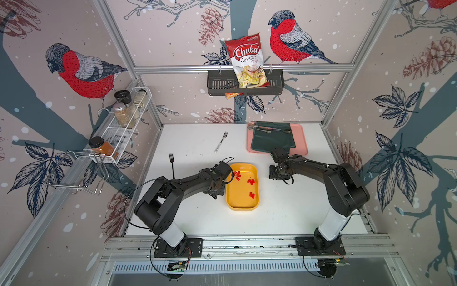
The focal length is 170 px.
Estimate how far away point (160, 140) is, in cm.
116.2
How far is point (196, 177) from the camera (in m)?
0.597
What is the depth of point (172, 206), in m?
0.453
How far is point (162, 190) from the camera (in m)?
0.505
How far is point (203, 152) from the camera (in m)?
1.077
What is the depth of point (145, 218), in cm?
45.4
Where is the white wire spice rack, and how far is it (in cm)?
(122, 123), 75.0 cm
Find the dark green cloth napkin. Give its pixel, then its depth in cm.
(262, 140), 112.8 cm
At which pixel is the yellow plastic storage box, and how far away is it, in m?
(243, 193), 0.897 m
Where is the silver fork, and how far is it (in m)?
(226, 133), 1.162 m
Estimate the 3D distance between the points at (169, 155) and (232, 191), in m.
0.453
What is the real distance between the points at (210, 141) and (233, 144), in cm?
15.1
